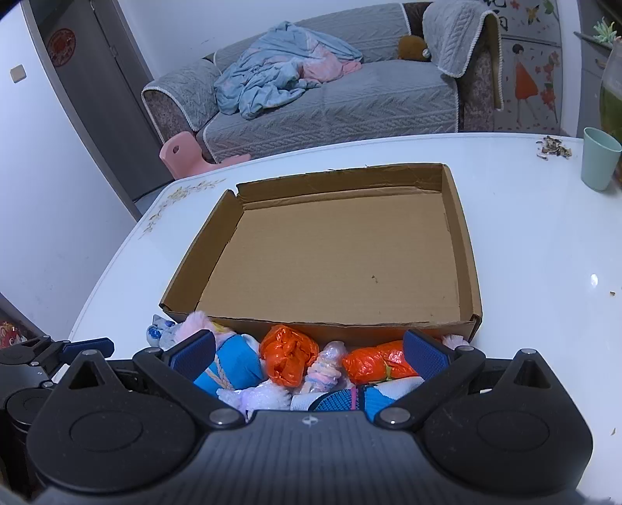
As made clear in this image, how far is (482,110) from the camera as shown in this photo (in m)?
0.93

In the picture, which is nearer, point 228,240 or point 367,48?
point 228,240

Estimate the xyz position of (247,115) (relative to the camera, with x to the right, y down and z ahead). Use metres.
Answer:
(-0.269, -0.656, 1.128)

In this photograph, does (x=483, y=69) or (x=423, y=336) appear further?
(x=483, y=69)

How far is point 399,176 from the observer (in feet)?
1.17

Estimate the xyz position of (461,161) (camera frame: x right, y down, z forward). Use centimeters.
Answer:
(24.2, -16.5, 39.3)

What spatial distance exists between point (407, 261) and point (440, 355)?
213mm

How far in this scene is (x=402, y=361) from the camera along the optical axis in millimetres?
200

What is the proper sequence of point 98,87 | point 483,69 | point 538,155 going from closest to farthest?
point 538,155 < point 483,69 < point 98,87

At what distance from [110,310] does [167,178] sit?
1919 mm

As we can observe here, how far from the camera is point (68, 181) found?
0.98 metres

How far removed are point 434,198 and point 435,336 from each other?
0.21 metres

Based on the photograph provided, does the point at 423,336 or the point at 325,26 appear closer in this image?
the point at 423,336

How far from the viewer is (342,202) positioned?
15.46 inches

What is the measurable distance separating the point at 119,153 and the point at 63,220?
102.8 centimetres

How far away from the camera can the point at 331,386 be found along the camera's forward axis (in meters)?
0.22

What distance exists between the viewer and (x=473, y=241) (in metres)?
0.29

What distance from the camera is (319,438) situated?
50 millimetres

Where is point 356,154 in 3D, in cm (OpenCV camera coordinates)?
(8.5, -19.7, 48.4)

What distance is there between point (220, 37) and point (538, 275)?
1957mm

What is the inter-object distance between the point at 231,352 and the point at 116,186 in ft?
4.98

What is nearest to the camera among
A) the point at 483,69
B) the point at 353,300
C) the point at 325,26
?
the point at 353,300

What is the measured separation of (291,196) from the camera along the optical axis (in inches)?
16.62
